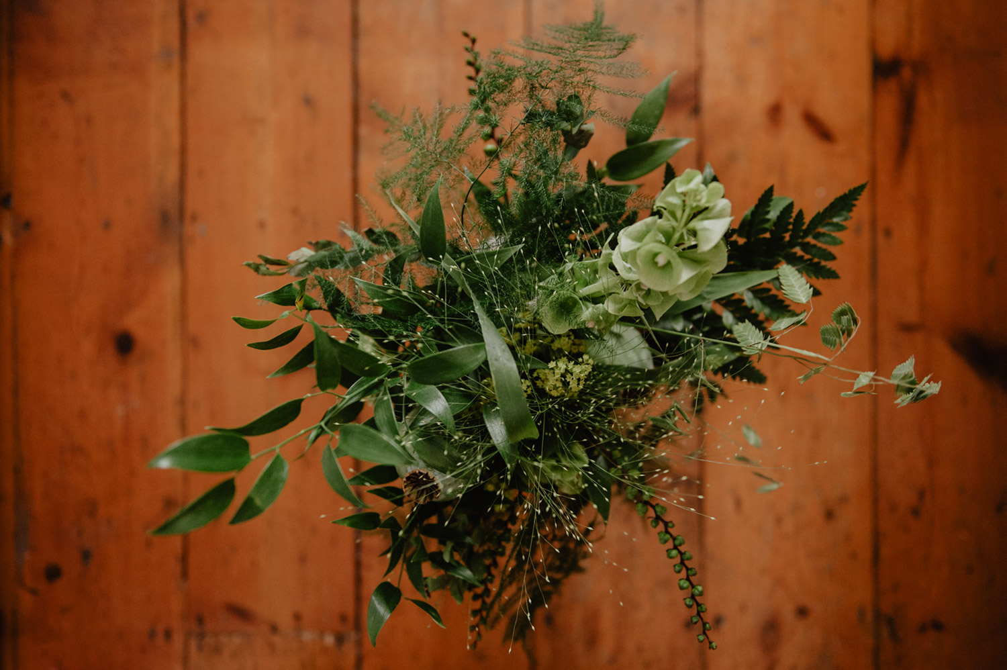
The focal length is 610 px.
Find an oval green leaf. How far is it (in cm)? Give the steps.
Position in the image: (205, 454)
Endpoints: (147, 464), (248, 450)
Size in pixels = √((248 - 147)² + (464 - 450)²) = 102 px
Actual size ≈ 6.6 cm
Distance from the camera = focal length · actual size / size in pixels = 610 · 6.6 / 102 = 39.5 cm
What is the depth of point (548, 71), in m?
0.54
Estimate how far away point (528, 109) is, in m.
0.53
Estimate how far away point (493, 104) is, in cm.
55.4
